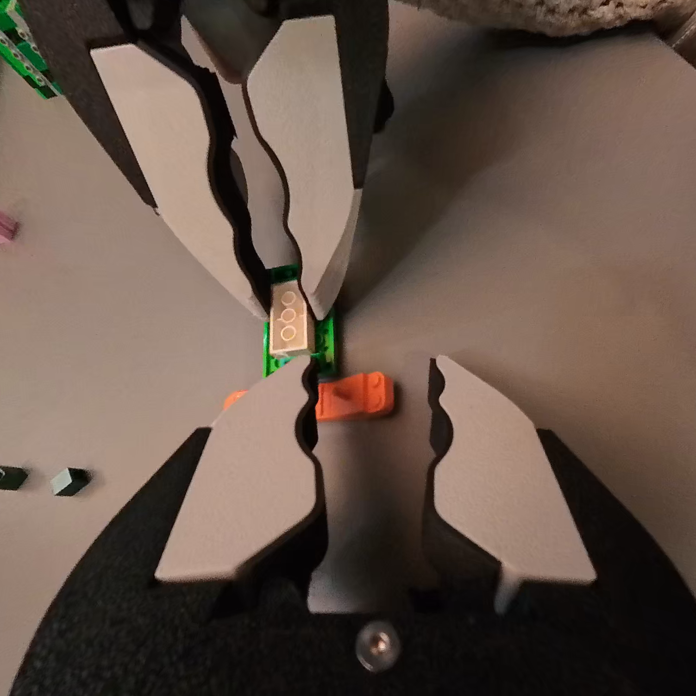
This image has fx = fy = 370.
(1) Which one's nearer, the spot at (492,397) or the spot at (48,353)?
Solution: The spot at (492,397).
(2) How far is it from the spot at (48,353) over to the spot at (630,557)?
Solution: About 25.8 cm.
(3) How far is the spot at (253,585) from me, looking through this camera?
Solution: About 6.1 cm.
(4) If I'm looking through this camera, how far away is the spot at (450,228)?
Solution: About 17.6 cm.
(5) Which has more distance from the camera: the spot at (488,27) or the spot at (630,557)?
Solution: The spot at (488,27).
(6) Camera-to-spot at (376,544) range?
Solution: About 12.7 cm.
(7) distance the spot at (253,585) and the spot at (492,397)
Solution: About 7.4 cm.
